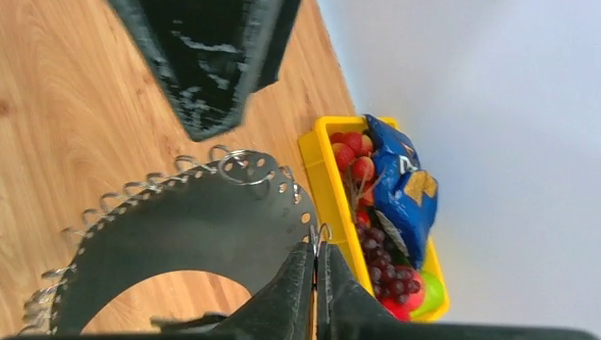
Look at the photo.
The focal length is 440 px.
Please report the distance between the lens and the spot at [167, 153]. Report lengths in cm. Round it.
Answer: 51 cm
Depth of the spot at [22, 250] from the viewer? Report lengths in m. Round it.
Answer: 0.38 m
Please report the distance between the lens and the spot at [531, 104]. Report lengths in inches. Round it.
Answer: 27 in
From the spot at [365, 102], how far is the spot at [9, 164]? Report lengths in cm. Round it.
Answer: 62 cm
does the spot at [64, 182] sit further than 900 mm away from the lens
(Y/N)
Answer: N
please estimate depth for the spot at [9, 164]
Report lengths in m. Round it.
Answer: 0.39 m
